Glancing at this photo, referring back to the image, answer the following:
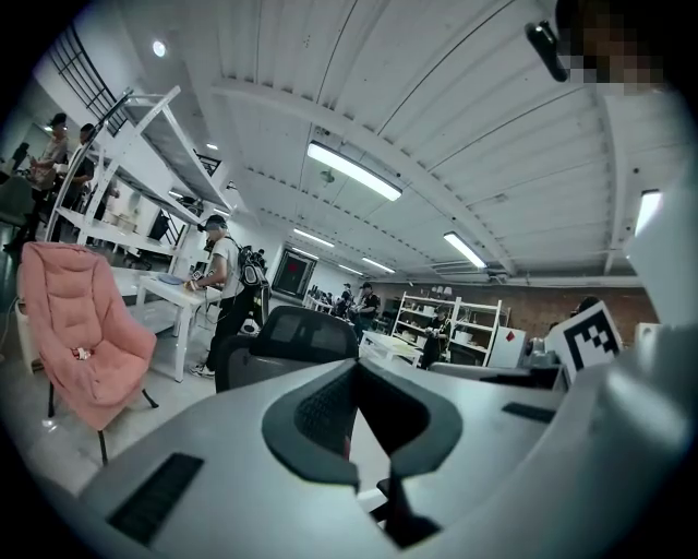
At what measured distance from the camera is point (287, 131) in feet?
5.498

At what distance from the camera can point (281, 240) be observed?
4.439m

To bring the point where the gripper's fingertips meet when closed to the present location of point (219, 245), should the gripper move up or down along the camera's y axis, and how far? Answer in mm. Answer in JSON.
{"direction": "up", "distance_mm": 336}

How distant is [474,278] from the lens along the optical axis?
3.585 m

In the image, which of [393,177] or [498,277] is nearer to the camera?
[393,177]

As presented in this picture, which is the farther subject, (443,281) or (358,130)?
(443,281)

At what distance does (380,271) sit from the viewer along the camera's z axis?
190.56 inches

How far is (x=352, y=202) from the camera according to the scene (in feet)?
9.755

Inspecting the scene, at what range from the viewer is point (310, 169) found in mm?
2381

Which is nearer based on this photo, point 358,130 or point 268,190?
point 358,130

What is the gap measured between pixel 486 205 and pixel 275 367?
2790 mm

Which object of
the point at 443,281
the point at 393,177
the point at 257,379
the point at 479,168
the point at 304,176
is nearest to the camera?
the point at 257,379

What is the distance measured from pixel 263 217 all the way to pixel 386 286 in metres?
4.156

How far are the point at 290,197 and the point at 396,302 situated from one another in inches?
154.86

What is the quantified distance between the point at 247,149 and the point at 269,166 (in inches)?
20.31

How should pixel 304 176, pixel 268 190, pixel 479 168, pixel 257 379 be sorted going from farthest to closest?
pixel 268 190 → pixel 304 176 → pixel 479 168 → pixel 257 379

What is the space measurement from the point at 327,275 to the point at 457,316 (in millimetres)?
3573

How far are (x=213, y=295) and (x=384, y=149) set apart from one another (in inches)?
93.43

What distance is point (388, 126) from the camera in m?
1.321

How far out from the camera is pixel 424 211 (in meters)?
2.489

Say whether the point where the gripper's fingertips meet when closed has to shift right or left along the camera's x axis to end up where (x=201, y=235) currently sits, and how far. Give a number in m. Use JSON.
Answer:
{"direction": "left", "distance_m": 2.466}

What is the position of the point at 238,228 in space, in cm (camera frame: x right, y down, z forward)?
(-316.9, -138.0, 396.7)

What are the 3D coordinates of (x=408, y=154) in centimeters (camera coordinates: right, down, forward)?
(65.5, -143.6, 159.3)

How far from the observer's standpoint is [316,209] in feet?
11.824

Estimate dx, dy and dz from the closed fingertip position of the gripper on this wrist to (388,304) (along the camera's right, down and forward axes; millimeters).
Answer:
(1092, 722, 4694)

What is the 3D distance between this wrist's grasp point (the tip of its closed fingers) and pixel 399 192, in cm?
208.0

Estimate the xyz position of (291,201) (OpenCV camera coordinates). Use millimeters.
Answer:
(-1426, -1821, 3573)
